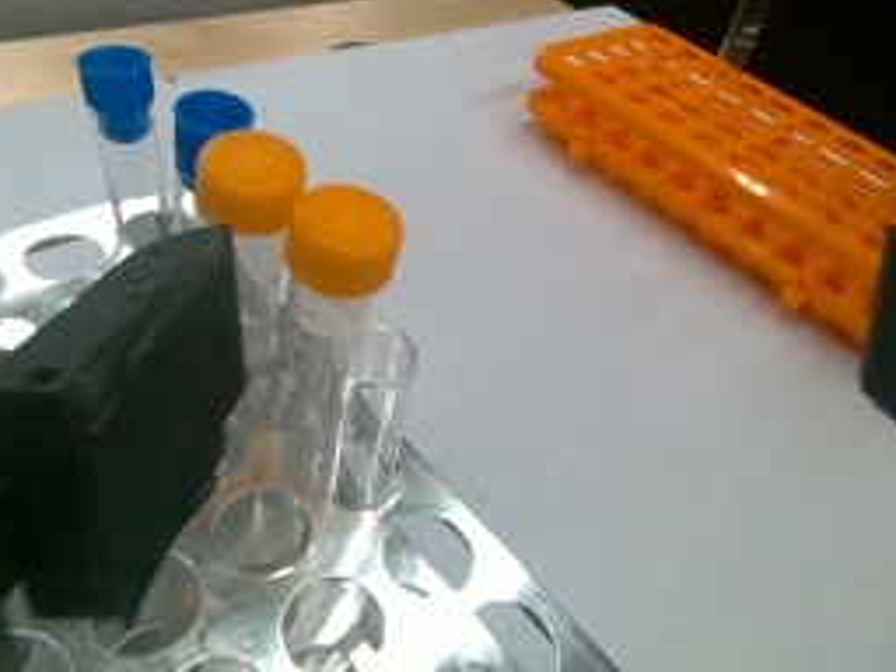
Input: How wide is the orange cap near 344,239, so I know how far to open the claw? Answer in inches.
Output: Approximately 0.8 inches
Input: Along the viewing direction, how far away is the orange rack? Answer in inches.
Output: Approximately 14.9 inches
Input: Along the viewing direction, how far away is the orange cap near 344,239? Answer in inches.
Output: Approximately 5.3 inches
